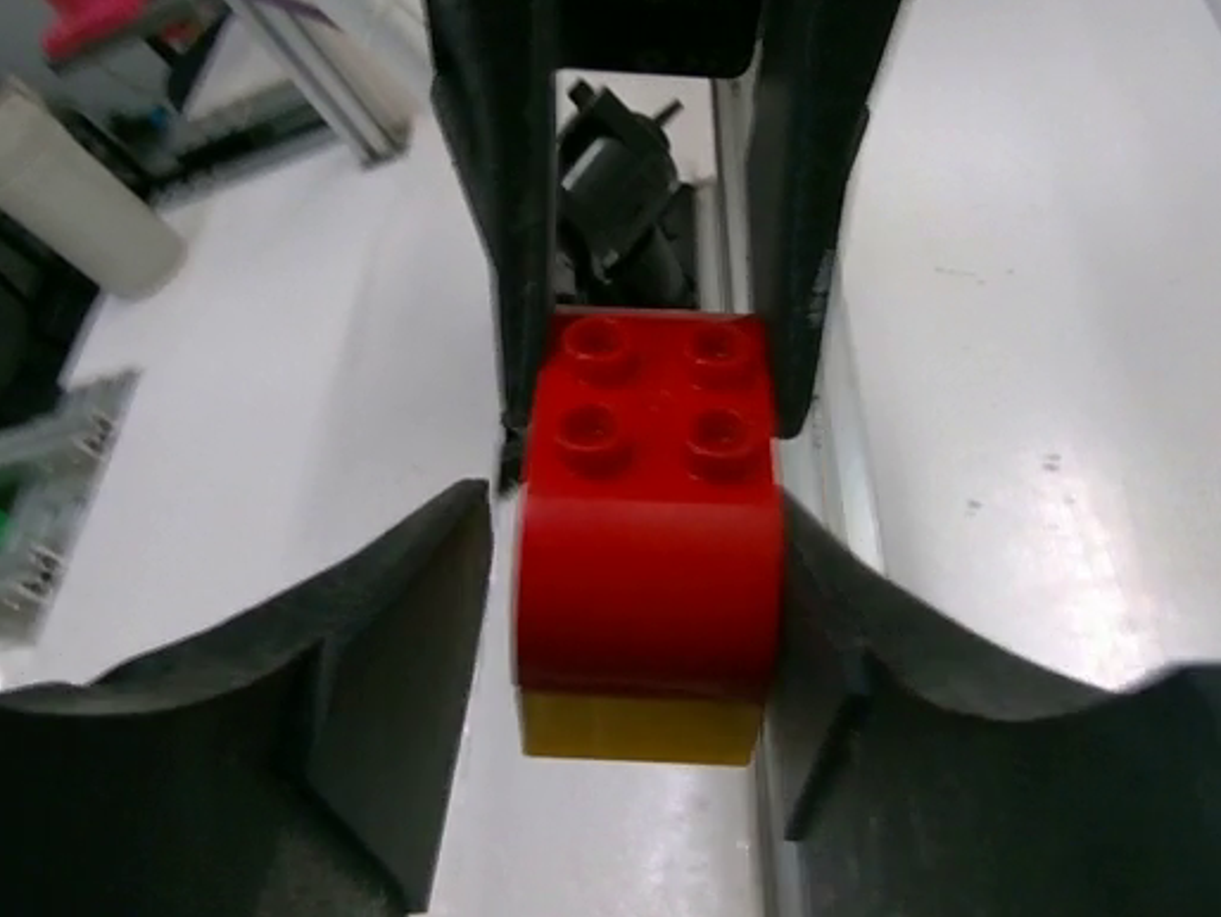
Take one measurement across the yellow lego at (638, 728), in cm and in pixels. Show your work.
True size ≈ 3.1 cm
Edges: (520, 724), (755, 732)
Size in pixels = √((755 - 520)² + (732 - 724)²) = 235 px
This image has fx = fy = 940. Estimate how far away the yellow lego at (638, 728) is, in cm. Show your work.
Distance = focal length × true size / size in pixels = 940 × 3.1 / 235 = 12.4 cm
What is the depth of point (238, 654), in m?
0.08
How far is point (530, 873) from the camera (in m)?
0.41
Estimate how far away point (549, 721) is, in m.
0.12
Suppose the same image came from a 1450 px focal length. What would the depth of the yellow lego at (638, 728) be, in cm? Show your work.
Distance = focal length × true size / size in pixels = 1450 × 3.1 / 235 = 19.1 cm
